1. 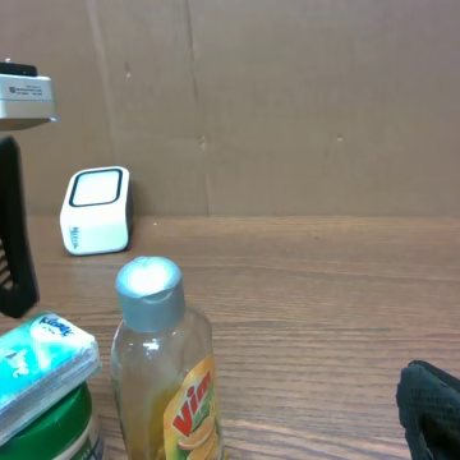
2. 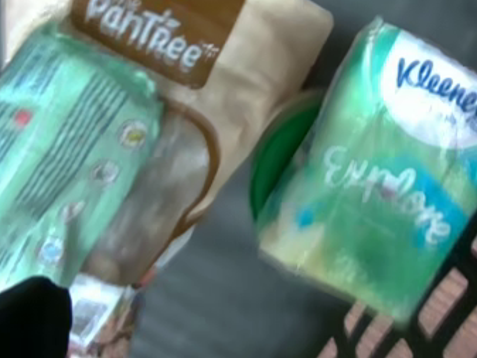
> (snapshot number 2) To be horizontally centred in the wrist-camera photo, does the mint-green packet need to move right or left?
Left
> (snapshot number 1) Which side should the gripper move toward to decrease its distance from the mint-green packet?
Left
